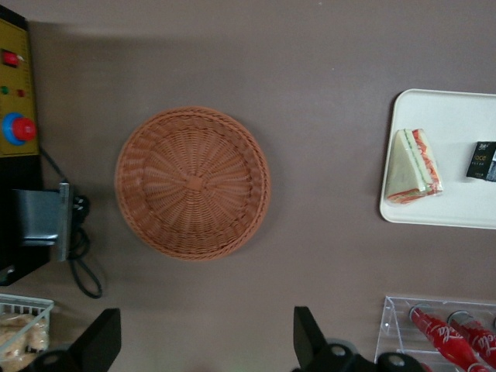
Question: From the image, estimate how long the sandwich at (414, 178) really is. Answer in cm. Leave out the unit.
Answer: 13.5

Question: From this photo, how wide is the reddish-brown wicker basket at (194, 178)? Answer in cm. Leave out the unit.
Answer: 28.7

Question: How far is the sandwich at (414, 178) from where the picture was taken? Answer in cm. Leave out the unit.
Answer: 53.5

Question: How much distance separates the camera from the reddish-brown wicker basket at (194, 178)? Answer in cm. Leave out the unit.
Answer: 60.1

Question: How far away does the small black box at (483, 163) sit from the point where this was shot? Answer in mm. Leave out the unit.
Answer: 570

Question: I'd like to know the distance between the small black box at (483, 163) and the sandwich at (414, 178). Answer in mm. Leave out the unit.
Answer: 159

